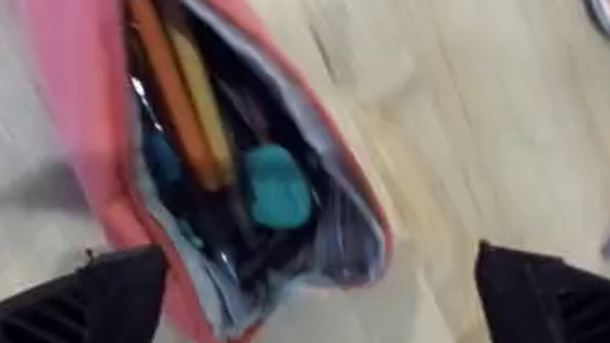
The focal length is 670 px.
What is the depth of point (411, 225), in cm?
37.8
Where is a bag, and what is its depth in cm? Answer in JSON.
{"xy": [218, 166], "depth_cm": 30.5}
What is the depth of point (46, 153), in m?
0.32
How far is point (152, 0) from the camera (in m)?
0.29
